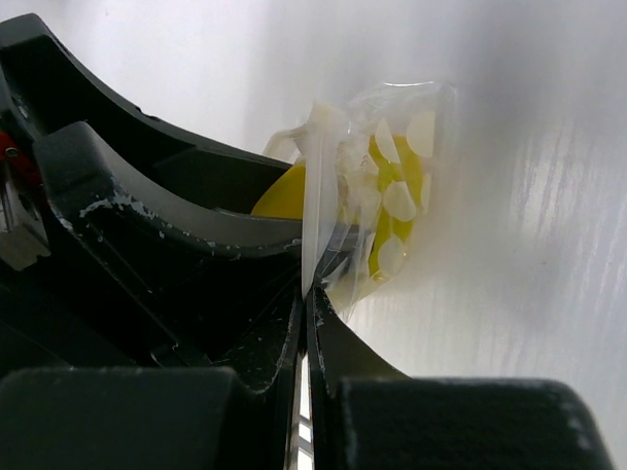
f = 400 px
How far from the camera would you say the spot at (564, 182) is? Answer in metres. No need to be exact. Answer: 0.15 m
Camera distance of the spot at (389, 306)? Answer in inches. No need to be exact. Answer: 8 in
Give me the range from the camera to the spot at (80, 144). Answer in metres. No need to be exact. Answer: 0.07 m
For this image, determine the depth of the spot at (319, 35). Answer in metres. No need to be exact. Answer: 0.21 m
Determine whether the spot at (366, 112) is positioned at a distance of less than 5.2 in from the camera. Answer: no
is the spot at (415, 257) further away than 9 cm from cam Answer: yes
